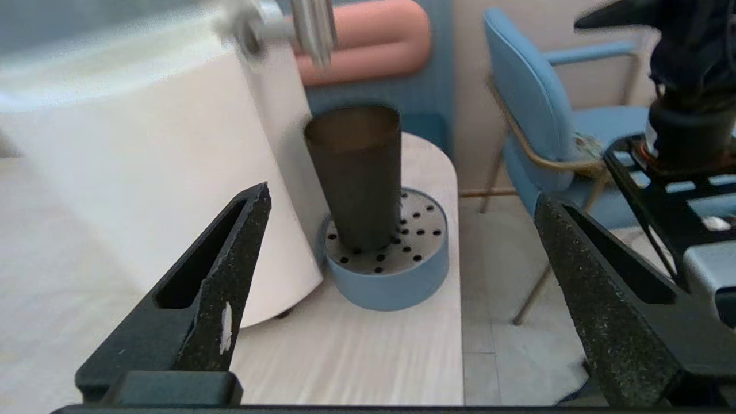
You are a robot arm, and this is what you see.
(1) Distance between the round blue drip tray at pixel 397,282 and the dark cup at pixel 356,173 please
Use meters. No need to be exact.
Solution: 0.11 m
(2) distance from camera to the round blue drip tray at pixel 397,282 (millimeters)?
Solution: 334 mm
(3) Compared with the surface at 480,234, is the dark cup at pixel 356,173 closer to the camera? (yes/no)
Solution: yes
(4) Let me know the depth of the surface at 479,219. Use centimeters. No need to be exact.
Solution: 156 cm
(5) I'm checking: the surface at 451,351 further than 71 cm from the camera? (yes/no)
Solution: no
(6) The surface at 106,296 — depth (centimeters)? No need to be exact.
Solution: 45 cm
